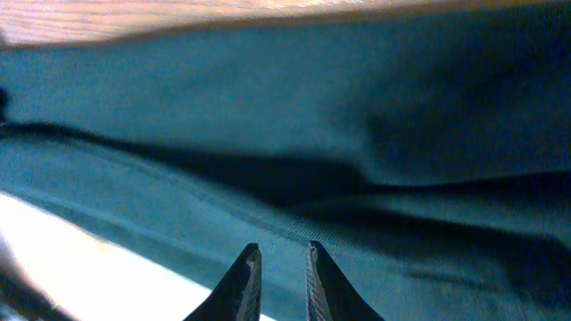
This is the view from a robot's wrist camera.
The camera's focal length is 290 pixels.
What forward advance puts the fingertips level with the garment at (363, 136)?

43 mm

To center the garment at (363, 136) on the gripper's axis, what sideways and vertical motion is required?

right: 34 mm, up: 29 mm

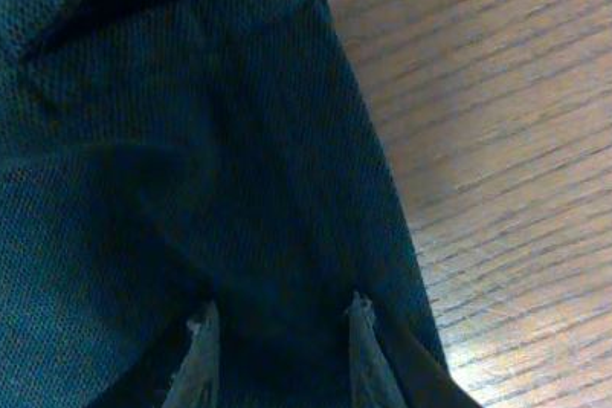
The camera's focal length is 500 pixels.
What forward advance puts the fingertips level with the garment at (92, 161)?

9 mm

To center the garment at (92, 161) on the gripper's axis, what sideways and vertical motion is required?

left: 35 mm, up: 32 mm

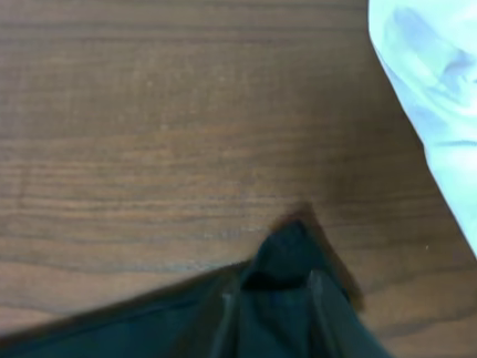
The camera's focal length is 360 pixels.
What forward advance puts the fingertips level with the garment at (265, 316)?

72 mm

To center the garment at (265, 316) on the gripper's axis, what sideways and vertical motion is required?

left: 4 mm, down: 84 mm

